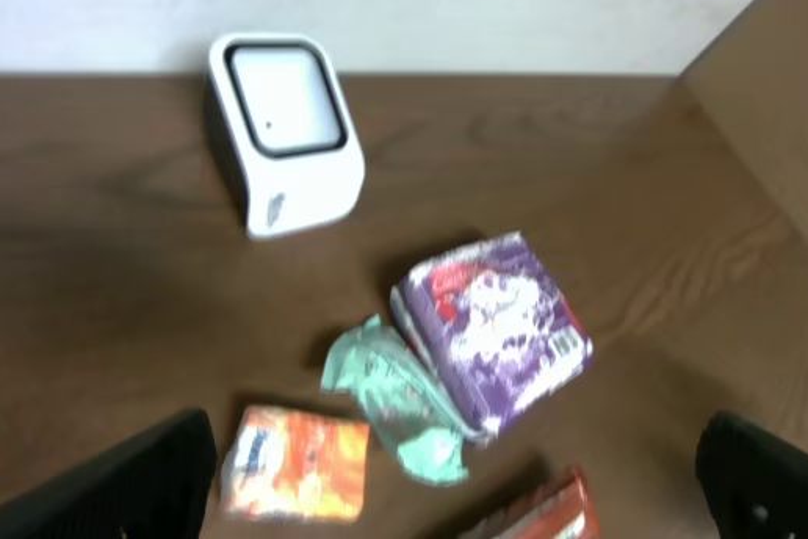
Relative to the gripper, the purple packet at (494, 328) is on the right.
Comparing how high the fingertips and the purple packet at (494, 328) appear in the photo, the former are lower.
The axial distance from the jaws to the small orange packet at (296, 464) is 127 millimetres.
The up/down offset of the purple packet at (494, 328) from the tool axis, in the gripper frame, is 123 millimetres down.
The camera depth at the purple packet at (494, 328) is 346 millimetres.
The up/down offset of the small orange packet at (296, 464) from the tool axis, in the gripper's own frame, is 151 millimetres down.
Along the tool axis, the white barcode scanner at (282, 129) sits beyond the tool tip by 276 millimetres.
